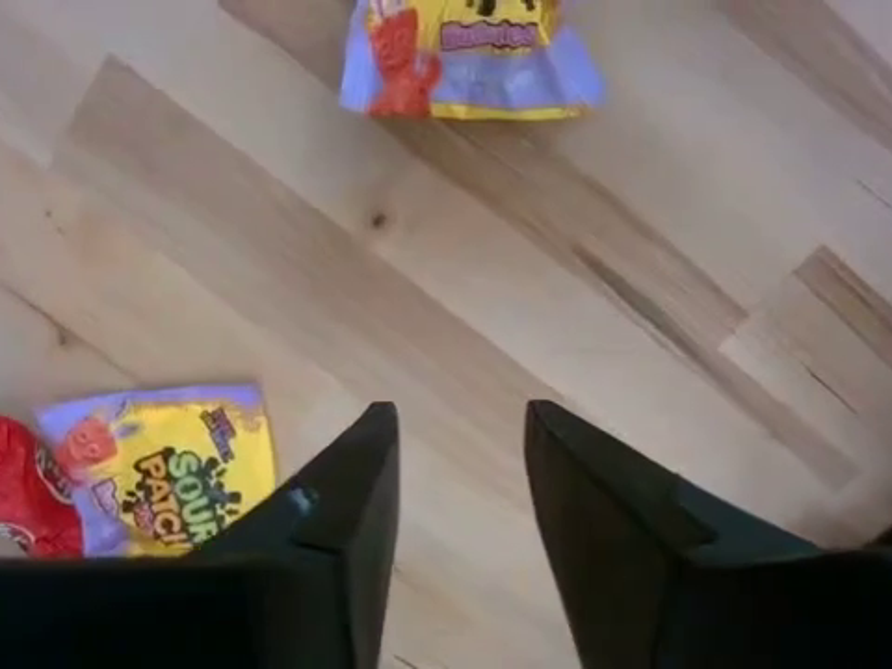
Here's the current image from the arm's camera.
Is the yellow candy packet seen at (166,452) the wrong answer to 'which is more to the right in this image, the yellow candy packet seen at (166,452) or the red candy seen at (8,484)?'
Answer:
no
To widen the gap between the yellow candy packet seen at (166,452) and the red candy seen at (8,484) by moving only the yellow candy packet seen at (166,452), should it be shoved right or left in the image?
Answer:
right
